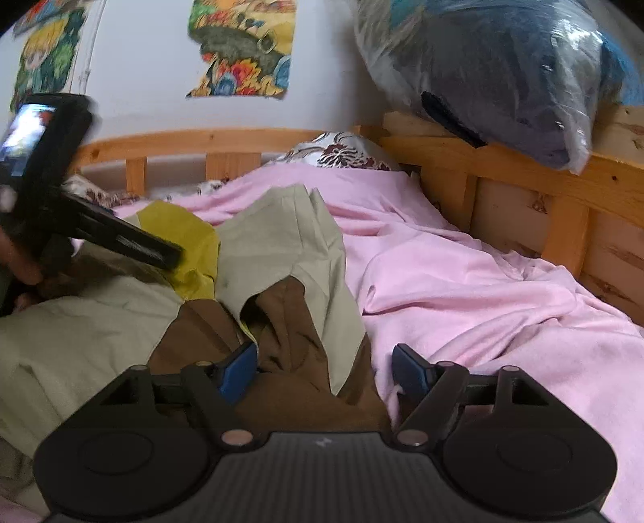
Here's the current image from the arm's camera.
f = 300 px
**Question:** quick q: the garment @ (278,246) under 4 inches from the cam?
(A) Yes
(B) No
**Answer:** (B)

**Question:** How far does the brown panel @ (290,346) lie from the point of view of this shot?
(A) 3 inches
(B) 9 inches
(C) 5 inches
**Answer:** (C)

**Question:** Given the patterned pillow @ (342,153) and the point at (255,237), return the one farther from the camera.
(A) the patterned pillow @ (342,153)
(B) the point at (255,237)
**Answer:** (A)

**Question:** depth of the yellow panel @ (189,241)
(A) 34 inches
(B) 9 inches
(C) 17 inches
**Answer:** (B)

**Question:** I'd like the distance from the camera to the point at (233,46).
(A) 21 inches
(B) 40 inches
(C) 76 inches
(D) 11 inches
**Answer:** (A)

